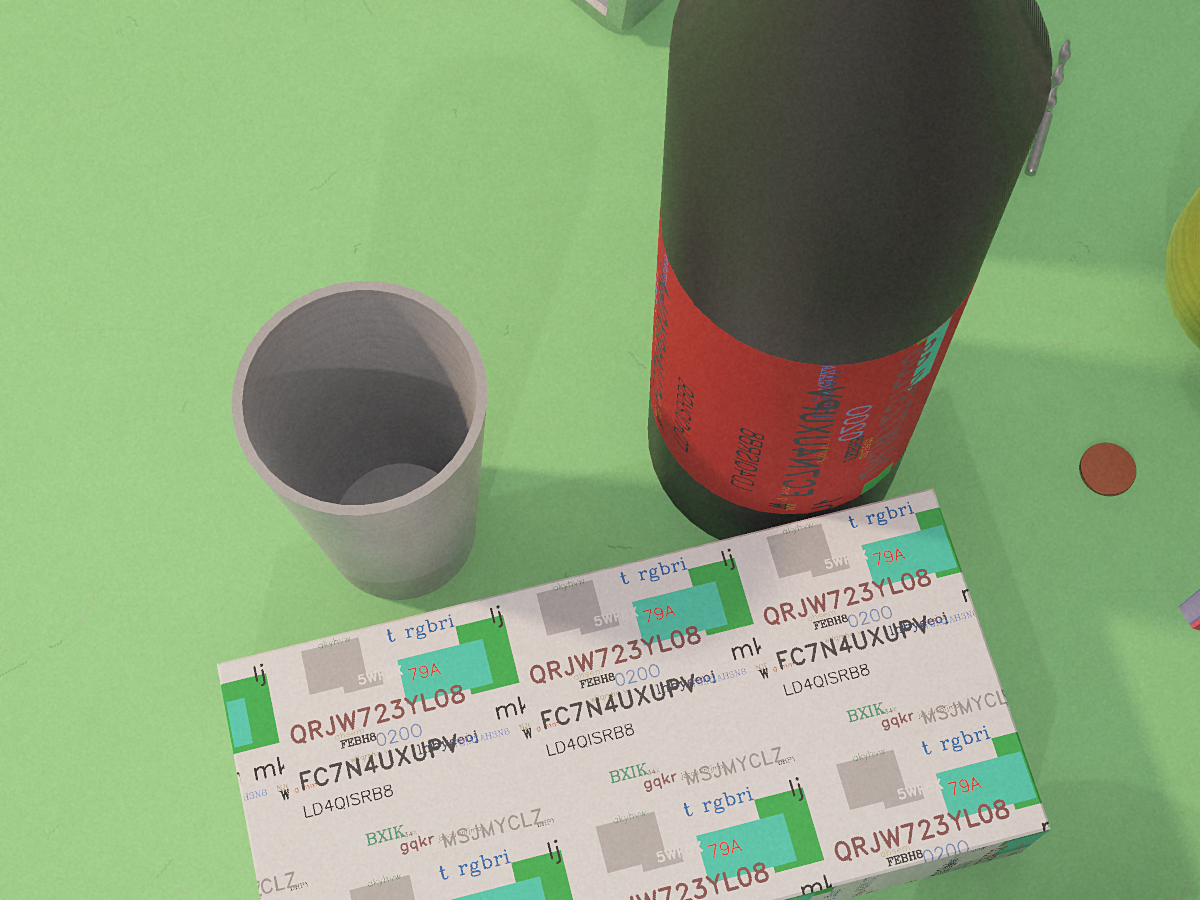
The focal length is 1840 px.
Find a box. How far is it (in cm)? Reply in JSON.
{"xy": [648, 731], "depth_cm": 55.7}
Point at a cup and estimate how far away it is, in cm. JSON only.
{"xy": [369, 430], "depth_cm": 60.8}
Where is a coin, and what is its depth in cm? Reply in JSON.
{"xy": [1107, 469], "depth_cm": 63.3}
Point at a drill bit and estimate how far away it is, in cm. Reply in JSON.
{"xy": [1047, 120], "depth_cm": 68.2}
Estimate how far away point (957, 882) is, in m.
0.58
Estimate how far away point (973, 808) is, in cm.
54.8
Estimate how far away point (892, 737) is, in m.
0.56
